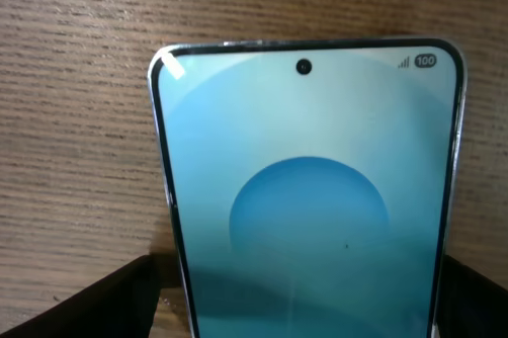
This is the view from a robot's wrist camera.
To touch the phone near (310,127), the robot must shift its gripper 0.4 cm right, 4.4 cm up and 0.3 cm forward.
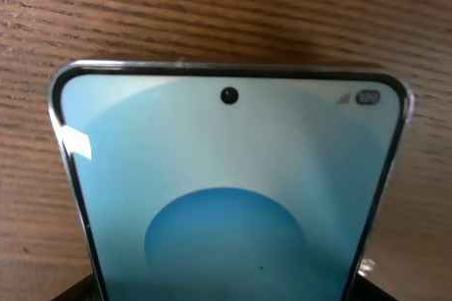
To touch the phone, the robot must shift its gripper 0.2 cm right, 4.6 cm up and 0.9 cm back.
